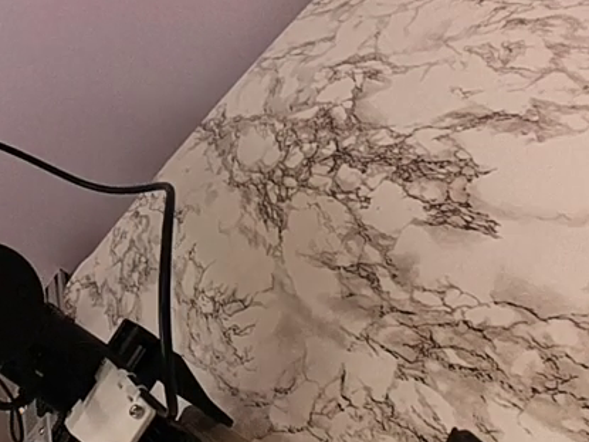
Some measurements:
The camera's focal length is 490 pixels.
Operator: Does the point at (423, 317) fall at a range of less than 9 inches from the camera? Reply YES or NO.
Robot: NO
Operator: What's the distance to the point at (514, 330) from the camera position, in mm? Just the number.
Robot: 257
